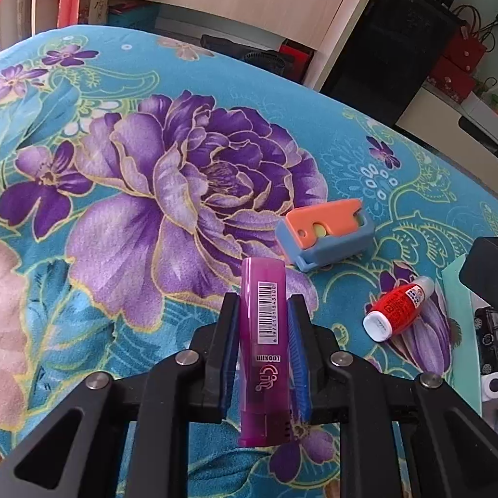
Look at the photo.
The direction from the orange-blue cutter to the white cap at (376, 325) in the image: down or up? down
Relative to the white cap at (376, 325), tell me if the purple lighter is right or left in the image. left
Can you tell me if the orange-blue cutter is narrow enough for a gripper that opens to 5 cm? yes
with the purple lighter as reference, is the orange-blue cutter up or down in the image up
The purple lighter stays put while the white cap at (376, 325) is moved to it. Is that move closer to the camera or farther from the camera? closer
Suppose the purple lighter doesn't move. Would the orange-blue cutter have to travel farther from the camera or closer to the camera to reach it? closer
